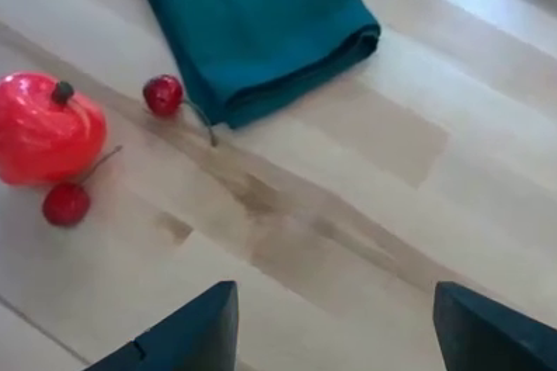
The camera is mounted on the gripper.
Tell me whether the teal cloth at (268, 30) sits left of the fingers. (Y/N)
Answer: Y
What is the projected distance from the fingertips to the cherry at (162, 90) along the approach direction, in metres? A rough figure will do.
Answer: 0.17
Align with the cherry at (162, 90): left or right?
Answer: left
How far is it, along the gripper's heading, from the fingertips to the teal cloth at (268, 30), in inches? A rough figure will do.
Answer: 8
